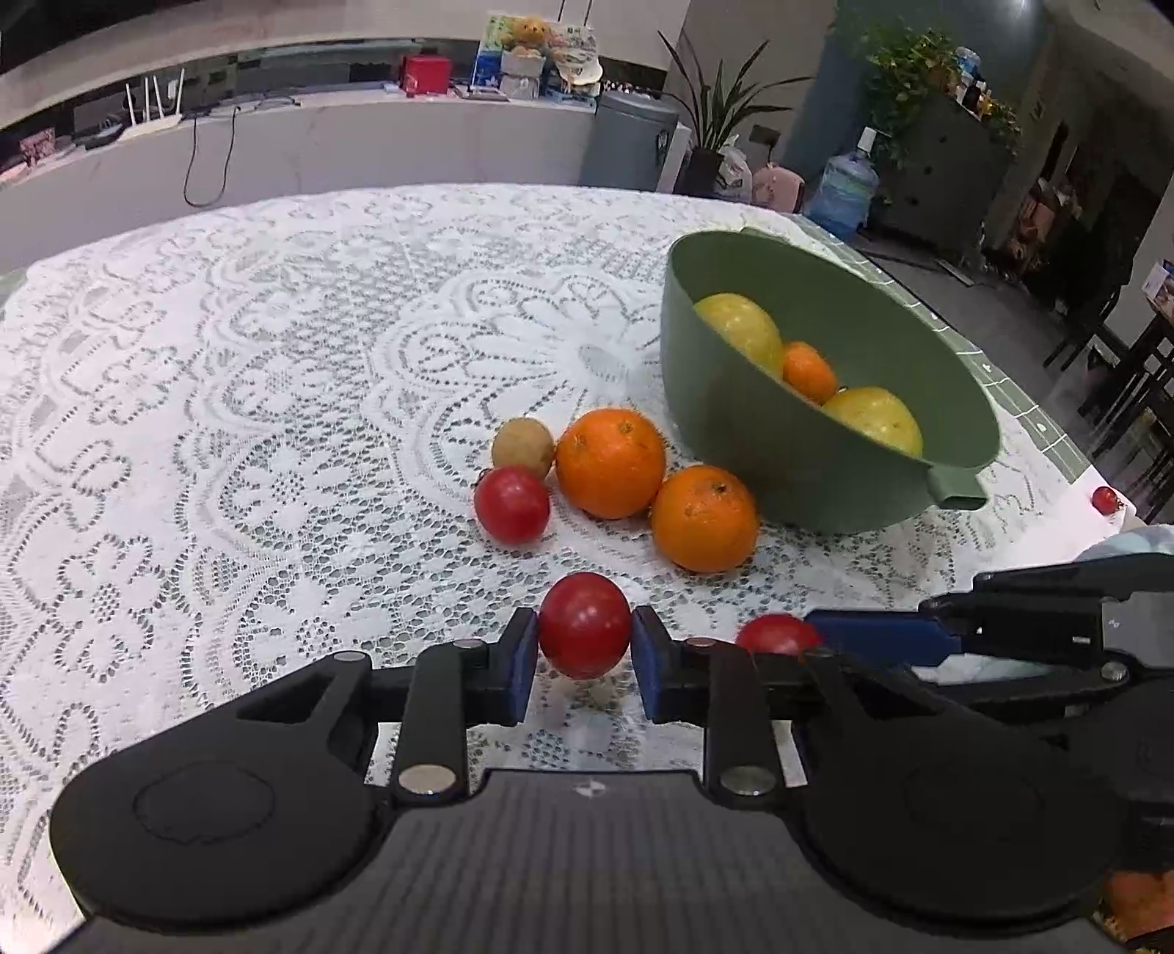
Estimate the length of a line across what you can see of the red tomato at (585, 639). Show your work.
Actual span ≈ 3.1 cm
Edges: (585, 572), (585, 680)
Span in pixels = 680 - 572 = 108 px
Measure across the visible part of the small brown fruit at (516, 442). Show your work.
Actual span ≈ 2.5 cm
Edges: (494, 437), (554, 452)
Span in pixels = sqrt((554 - 494)^2 + (452 - 437)^2) = 62 px
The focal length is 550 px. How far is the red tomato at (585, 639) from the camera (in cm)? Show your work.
Depth = focal length * actual span / span in pixels = 550 * 3.1 / 108 = 15.8 cm
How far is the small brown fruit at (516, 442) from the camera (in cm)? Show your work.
Depth = focal length * actual span / span in pixels = 550 * 2.5 / 62 = 22.2 cm
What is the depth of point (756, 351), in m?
0.26
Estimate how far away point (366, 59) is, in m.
1.23
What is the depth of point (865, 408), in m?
0.24
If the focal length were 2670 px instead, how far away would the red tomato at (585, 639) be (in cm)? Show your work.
Depth = focal length * actual span / span in pixels = 2670 * 3.1 / 108 = 76.6 cm
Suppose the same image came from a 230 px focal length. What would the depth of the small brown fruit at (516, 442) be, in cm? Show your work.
Depth = focal length * actual span / span in pixels = 230 * 2.5 / 62 = 9.3 cm
